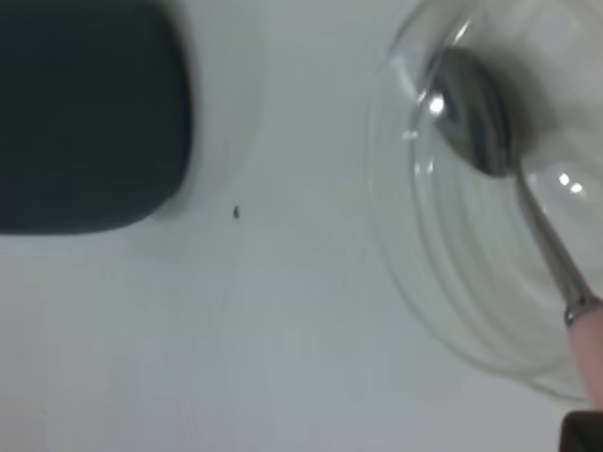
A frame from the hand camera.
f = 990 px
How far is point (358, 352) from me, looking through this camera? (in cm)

Point (358, 352) is at a depth of 27.4cm.

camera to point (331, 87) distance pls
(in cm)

Point (331, 87) has a depth from the camera of 27.0cm.

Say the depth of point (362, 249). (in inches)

From where the picture was taken, point (362, 249) is about 10.5in away.

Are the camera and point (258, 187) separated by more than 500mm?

No

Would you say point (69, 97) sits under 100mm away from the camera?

No

